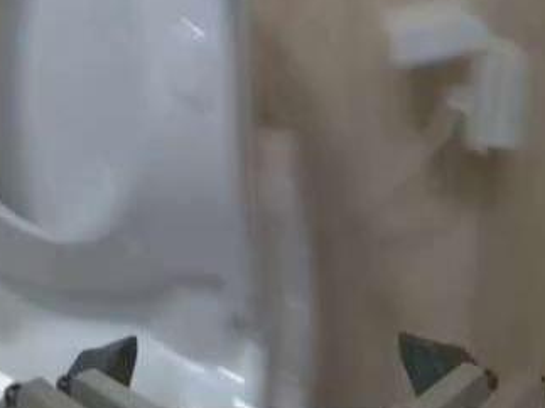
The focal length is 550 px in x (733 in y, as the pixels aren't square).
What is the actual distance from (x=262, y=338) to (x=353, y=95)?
313 mm

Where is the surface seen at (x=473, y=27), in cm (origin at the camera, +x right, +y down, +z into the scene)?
(22.4, -14.9, 62.0)

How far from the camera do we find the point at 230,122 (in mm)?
465

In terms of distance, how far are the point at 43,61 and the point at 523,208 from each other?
1.810ft

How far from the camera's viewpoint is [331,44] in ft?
2.449

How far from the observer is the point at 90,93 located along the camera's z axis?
559mm

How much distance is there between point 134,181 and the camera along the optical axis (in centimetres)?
48.9

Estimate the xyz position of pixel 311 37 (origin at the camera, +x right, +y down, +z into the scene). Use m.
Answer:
(0.052, -0.173, 0.753)

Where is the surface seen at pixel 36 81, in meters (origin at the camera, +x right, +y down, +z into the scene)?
(-0.249, -0.097, 0.562)

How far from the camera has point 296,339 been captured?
0.631 meters

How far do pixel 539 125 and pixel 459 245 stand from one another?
0.235 meters

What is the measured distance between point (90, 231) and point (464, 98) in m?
0.462

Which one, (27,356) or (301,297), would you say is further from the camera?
(301,297)

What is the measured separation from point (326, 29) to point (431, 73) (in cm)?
14.9

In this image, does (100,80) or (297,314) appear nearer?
(100,80)

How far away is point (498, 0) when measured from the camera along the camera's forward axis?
2.234 ft

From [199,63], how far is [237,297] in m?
0.184

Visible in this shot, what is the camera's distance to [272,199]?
0.687 metres

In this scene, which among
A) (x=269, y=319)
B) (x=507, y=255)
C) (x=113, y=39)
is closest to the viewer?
(x=113, y=39)

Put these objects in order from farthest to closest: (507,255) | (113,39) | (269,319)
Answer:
(507,255) → (269,319) → (113,39)

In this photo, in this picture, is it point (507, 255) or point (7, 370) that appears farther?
point (507, 255)

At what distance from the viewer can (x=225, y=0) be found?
45.7 centimetres

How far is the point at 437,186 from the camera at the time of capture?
0.798 m
